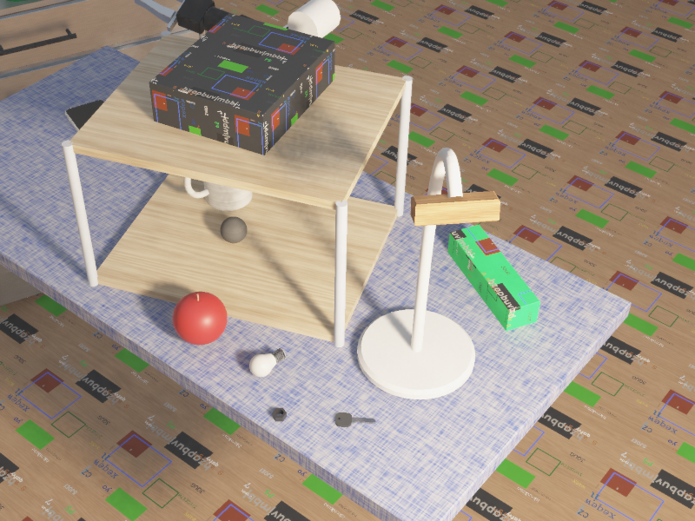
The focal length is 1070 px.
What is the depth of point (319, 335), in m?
1.47
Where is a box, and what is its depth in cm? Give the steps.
Location: (493, 278)
Edge pixels: (476, 289), (510, 264)
Size in the image = √((510 − 476)² + (289 − 264)²) = 42 px
Actual size ≈ 6.0 cm
Distance = focal length × actual size / size in the image = 1070 × 6.0 / 42 = 152.9 cm
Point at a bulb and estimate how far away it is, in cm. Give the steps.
Location: (266, 362)
Edge pixels: (252, 373), (279, 348)
Size in the image = √((279 − 252)² + (373 − 348)²) = 37 px
Actual size ≈ 5.0 cm
Distance = focal length × actual size / size in the image = 1070 × 5.0 / 37 = 144.6 cm
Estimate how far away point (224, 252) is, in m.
1.58
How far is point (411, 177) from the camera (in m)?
3.02
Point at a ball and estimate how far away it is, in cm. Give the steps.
Location: (233, 229)
Edge pixels: (224, 220), (243, 239)
Size in the image = √((243 − 224)² + (239 − 220)²) = 27 px
Actual size ≈ 3.9 cm
Distance = focal length × actual size / size in the image = 1070 × 3.9 / 27 = 154.6 cm
